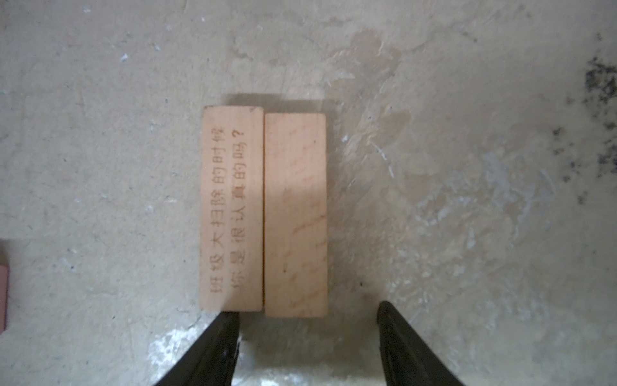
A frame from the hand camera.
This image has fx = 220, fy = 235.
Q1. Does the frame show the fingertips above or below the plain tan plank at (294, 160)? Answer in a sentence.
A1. In the frame, the fingertips are below the plain tan plank at (294, 160).

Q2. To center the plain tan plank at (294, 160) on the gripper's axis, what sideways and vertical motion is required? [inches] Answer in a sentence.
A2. The alignment correction needed for the plain tan plank at (294, 160) in the tool frame is 0.2 inches to the left and 2.3 inches up.

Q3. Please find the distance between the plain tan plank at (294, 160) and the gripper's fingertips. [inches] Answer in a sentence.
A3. Measured at the fingertips, my distance to the plain tan plank at (294, 160) is 2.5 inches.

